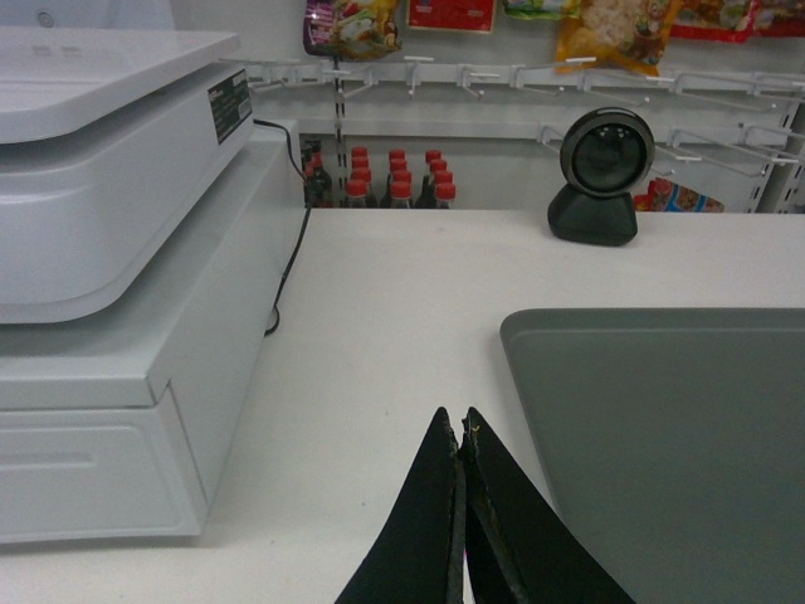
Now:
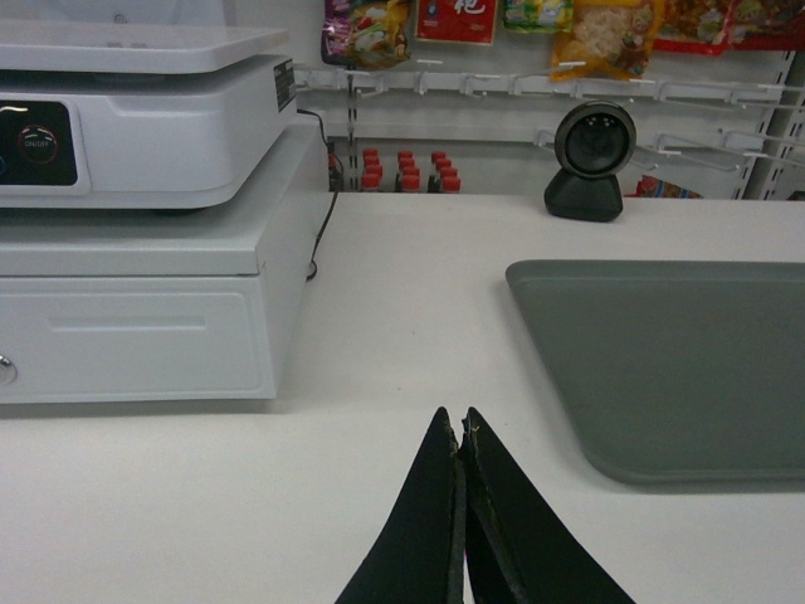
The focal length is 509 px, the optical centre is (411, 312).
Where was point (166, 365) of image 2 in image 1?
[49, 506]
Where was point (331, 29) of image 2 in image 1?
[314, 16]
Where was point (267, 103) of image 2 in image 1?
[195, 140]
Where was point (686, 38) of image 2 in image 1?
[706, 24]
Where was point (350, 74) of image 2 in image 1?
[335, 67]
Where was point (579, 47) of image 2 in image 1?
[588, 34]
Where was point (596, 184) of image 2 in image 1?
[608, 203]
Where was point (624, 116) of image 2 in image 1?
[640, 125]
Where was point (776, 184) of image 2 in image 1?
[799, 182]
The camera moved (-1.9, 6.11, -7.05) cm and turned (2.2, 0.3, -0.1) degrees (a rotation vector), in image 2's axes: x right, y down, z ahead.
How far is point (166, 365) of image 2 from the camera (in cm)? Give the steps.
Match in image 1: (49, 506)
Lens distortion: small
Corrected for the turn = (49, 506) rotated by (-2.2, -0.3, 0.1) degrees = (39, 529)
Shift in y = 529 − 365 = 164 px
Pixels from centre = 529 − 312 = 217 px
Depth = (focal length × move down − pixels from centre × move ahead) ÷ shift = (509 × 6.11 − 217 × (-7.05)) ÷ 164 = (3109.99 − (-1529.85)) ÷ 164 = 4639.84 ÷ 164 = 28.3 cm
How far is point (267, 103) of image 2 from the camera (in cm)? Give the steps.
Match in image 1: (195, 140)
Lens distortion: small
Corrected for the turn = (195, 140) rotated by (-2.2, -0.3, 0.1) degrees = (195, 161)
Shift in x = 195 − 267 = -72 px
Pixels from centre = 195 − 411 = -216 px
Depth = (focal length × move right − pixels from centre × move ahead) ÷ shift = (509 × (-1.9) − (-216) × (-7.05)) ÷ (-72) = (-967.1 − 1522.8) ÷ (-72) = -2489.9 ÷ (-72) = 34.6 cm
